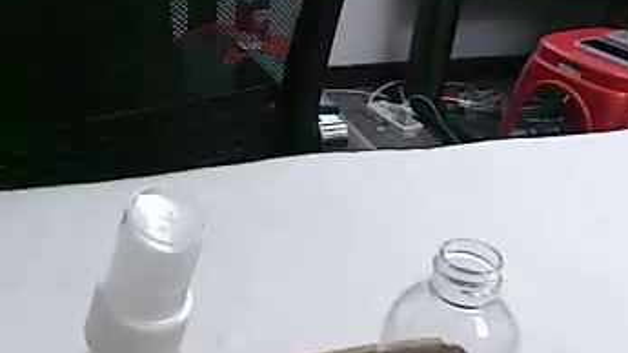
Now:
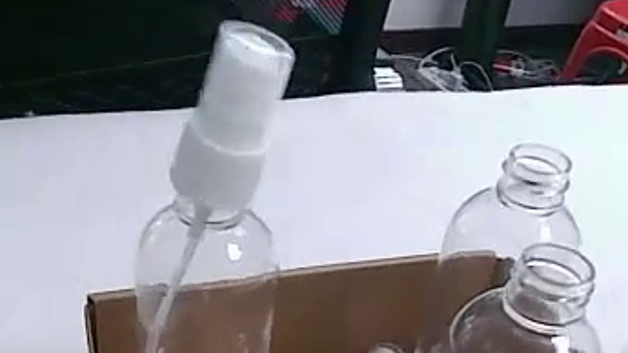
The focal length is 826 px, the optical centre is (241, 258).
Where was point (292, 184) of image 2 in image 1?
[236, 258]
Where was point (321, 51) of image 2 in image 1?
[264, 102]
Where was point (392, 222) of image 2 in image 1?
[339, 295]
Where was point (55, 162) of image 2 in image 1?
out of view
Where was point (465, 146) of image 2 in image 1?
[410, 209]
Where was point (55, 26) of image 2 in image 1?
out of view
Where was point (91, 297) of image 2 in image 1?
out of view
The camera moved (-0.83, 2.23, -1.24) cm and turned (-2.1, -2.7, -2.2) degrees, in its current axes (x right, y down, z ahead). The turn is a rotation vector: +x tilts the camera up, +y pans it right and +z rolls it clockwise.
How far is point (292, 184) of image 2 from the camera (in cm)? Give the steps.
Match in image 1: (236, 258)
Lens distortion: small
Without the rotation = (236, 258) rotated by (2.1, 2.7, 2.2) degrees = (276, 228)
Shift in y = 228 - 184 = 44 px
Pixels from centre = 228 - 258 = -30 px
Depth = (focal length * move down - pixels from centre * move ahead) / shift = (826 * 2.23 - (-30) * (-1.24)) / 44 = (1841.98 - 37.2) / 44 = 1804.78 / 44 = 41.0 cm
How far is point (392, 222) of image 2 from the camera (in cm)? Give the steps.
Match in image 1: (339, 295)
Lens distortion: small
Without the rotation = (339, 295) rotated by (2.1, 2.7, 2.2) degrees = (378, 269)
Shift in y = 269 - 222 = 47 px
Pixels from centre = 269 - 258 = 11 px
Depth = (focal length * move down - pixels from centre * move ahead) / shift = (826 * 2.23 - 11 * (-1.24)) / 47 = (1841.98 - (-13.64)) / 47 = 1855.62 / 47 = 39.5 cm
